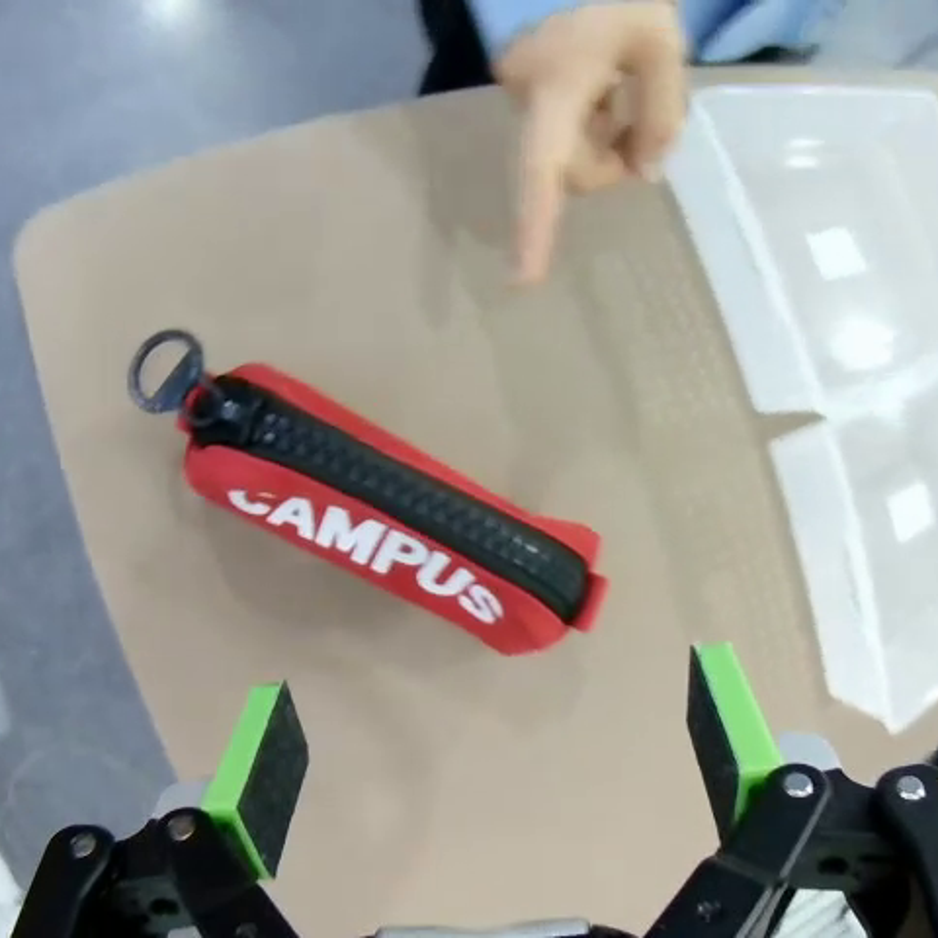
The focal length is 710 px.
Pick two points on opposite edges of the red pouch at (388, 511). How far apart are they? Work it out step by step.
Actual size ≈ 22.0 cm
Edges: (181, 404), (594, 617)
Size in the image = √((594 - 181)² + (617 - 404)²) = 465 px
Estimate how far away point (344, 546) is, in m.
0.36
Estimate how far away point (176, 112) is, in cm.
127.6
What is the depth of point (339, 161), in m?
0.40
